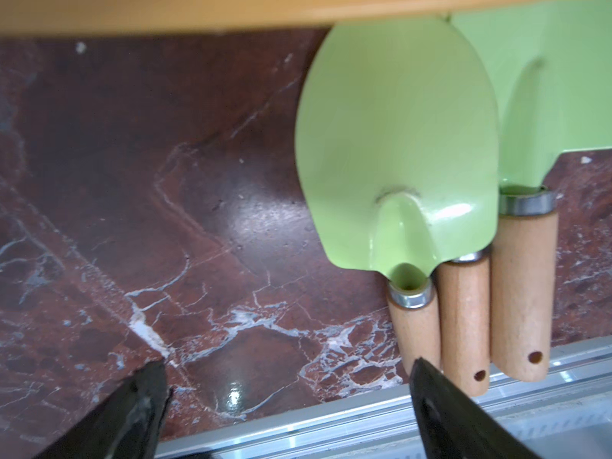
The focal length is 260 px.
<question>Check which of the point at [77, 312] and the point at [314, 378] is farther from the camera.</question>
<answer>the point at [314, 378]</answer>
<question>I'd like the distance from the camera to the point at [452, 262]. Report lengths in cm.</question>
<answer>12.5 cm</answer>
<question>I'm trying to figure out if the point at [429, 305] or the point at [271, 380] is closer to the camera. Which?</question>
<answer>the point at [429, 305]</answer>
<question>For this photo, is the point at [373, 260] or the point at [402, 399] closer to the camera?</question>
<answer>the point at [373, 260]</answer>
